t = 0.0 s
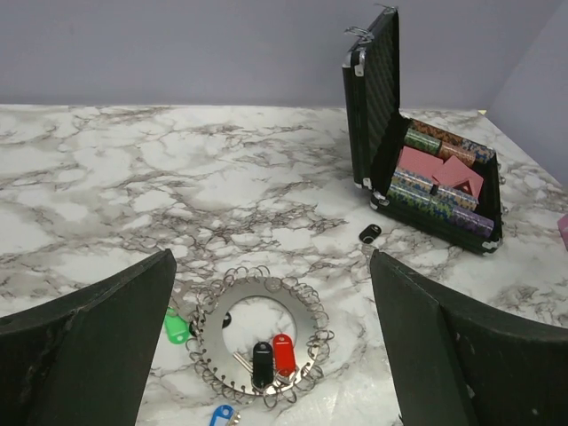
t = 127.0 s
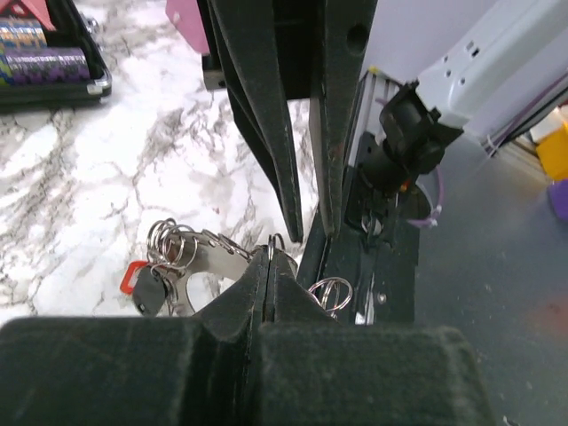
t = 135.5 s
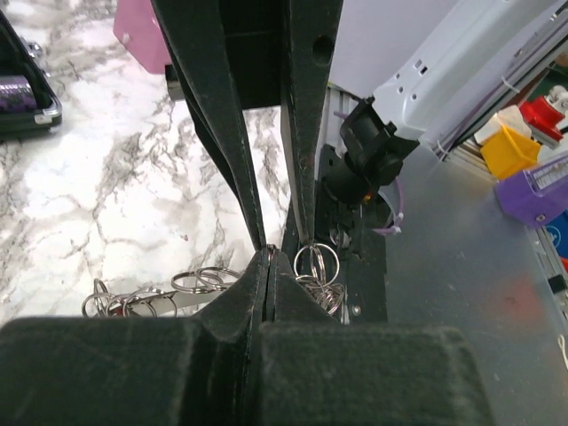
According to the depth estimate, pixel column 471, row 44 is 318 mm from the camera.
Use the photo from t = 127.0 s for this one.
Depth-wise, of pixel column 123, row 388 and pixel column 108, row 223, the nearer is pixel column 123, row 388.
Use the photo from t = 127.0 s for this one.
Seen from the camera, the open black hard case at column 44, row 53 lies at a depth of 337 mm.
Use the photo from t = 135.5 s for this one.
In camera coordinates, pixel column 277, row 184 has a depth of 479 mm.
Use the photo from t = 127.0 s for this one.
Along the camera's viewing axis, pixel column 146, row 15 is 509 mm out.
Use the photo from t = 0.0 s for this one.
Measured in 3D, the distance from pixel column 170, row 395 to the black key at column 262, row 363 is 95 mm.
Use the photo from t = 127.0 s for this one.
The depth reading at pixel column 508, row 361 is 429 mm.
